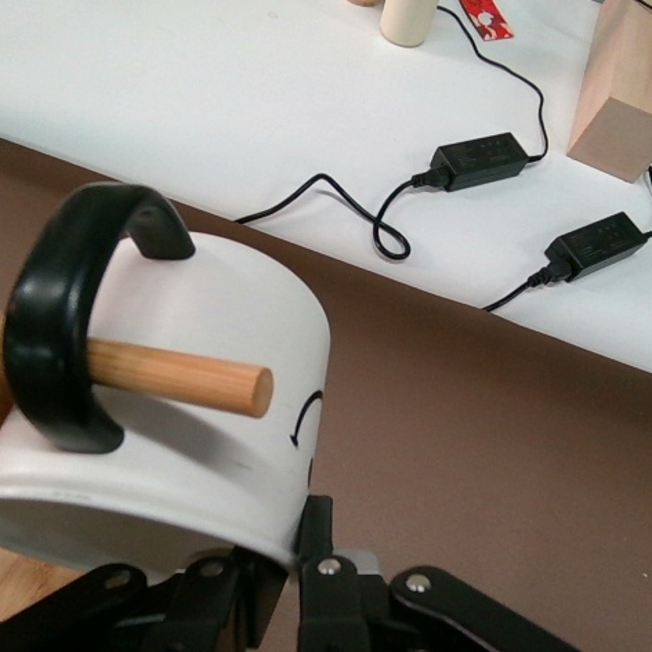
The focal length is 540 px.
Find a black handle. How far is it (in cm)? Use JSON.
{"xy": [61, 278], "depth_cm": 9.1}
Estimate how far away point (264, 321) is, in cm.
14.4
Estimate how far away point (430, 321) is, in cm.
51.4
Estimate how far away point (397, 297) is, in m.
0.52
